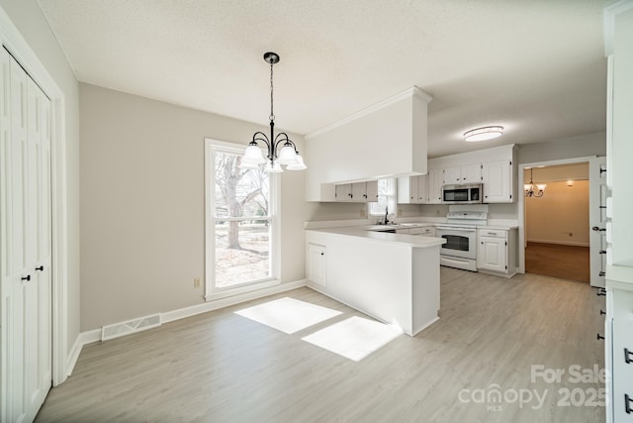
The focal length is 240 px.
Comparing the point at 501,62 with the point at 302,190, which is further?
the point at 302,190

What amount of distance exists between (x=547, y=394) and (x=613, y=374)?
82 centimetres

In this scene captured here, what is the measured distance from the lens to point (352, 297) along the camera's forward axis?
314cm

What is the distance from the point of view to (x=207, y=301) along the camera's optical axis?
3070 mm

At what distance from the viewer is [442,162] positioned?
5.60 metres

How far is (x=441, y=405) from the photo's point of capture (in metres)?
1.58

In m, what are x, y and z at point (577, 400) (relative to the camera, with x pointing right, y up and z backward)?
(1.76, -1.28, -1.63)

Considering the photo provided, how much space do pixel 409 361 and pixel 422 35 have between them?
252 cm

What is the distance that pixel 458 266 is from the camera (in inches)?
198

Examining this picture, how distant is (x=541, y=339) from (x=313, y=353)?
223 centimetres

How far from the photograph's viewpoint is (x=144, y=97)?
8.71 ft

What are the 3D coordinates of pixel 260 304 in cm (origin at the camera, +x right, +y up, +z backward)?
(-75, -126, -326)

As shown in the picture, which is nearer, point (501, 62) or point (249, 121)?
point (501, 62)

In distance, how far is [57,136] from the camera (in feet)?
5.90

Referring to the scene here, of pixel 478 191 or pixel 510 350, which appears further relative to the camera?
pixel 478 191

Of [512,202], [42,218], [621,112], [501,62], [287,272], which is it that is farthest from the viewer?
[512,202]

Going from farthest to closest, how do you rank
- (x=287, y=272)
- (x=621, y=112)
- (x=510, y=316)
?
(x=287, y=272) → (x=510, y=316) → (x=621, y=112)

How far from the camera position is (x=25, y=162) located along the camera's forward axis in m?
1.40

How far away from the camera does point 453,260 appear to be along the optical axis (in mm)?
5141

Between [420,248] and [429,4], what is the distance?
1995 mm

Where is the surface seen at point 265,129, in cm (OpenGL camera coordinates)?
(-76, 122, -360)

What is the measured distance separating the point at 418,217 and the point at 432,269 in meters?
4.00

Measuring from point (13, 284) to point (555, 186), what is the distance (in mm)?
11852
